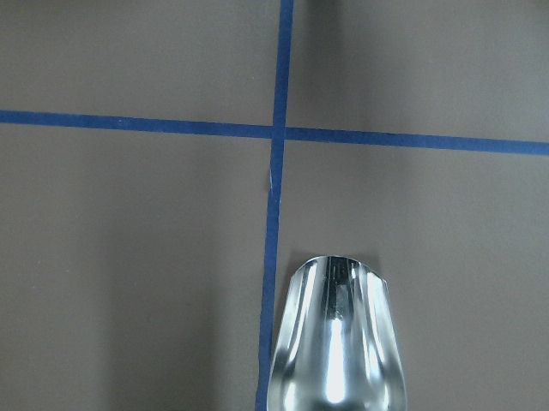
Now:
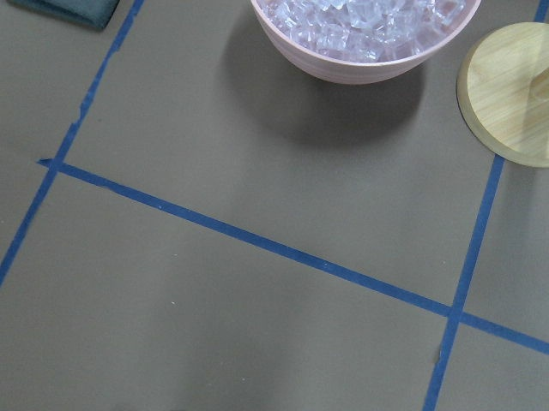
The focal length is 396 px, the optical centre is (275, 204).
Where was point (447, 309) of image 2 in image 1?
[268, 130]
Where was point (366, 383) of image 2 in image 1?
[200, 233]
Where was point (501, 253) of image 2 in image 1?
[314, 48]
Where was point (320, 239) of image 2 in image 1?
[106, 94]
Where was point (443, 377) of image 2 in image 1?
[280, 202]
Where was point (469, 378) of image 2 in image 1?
[307, 195]
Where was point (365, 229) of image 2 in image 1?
[155, 67]
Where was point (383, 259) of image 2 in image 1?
[184, 96]
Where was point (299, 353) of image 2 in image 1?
[120, 225]
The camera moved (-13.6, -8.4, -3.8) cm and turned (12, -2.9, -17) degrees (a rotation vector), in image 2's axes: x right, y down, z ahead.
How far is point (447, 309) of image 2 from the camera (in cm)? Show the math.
In image 1: (268, 130)
Lens distortion: small
Corrected for the turn = (268, 130) rotated by (-12, 2.9, 17) degrees = (297, 217)
Disparity in x = 297 − 447 = -150 px
Pixels from centre = 297 − 275 = 22 px
Depth = (focal length × move right − pixels from centre × move ahead) ÷ disparity = (396 × (-13.6) − 22 × (-3.8)) ÷ (-150) = (-5385.6 − (-83.6)) ÷ (-150) = -5302 ÷ (-150) = 35.3 cm
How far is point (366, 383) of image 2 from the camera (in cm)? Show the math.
In image 1: (200, 233)
Lens distortion: small
Corrected for the turn = (200, 233) rotated by (-12, 2.9, 17) degrees = (201, 296)
Disparity in x = 201 − 366 = -165 px
Pixels from centre = 201 − 275 = -74 px
Depth = (focal length × move right − pixels from centre × move ahead) ÷ disparity = (396 × (-13.6) − (-74) × (-3.8)) ÷ (-165) = (-5385.6 − 281.2) ÷ (-165) = -5666.8 ÷ (-165) = 34.3 cm
